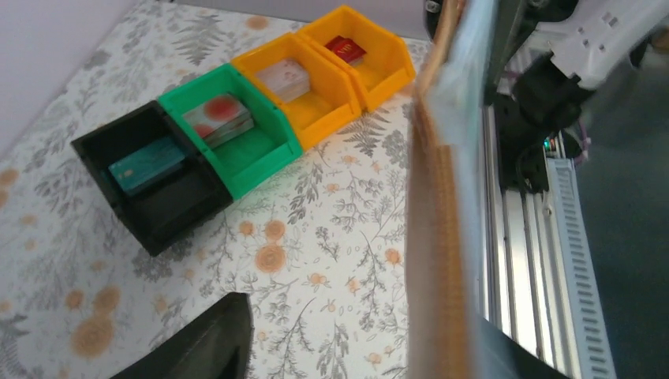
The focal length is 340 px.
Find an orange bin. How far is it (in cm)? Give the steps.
Position in the image: (328, 102)
Endpoints: (267, 43), (339, 128)
Size in the image = √((339 − 267)² + (128 − 43)²) = 111 px
True size ≈ 18.4 cm
Depth = focal length × true size ÷ size in the image = 340 × 18.4 ÷ 111 = 56.4 cm
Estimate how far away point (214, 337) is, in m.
0.07
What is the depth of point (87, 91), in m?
0.59
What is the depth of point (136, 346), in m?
0.39
